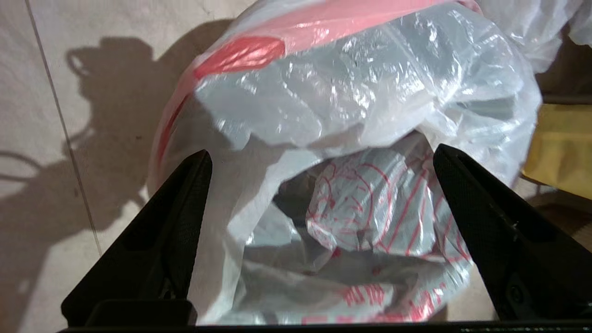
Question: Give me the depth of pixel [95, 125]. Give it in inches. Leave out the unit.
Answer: 14.3

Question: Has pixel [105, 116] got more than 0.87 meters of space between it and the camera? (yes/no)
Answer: No.

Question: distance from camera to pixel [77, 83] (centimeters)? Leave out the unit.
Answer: 34.6

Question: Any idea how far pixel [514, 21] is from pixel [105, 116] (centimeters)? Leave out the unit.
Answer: 58.5

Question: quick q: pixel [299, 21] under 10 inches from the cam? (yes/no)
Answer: Yes.

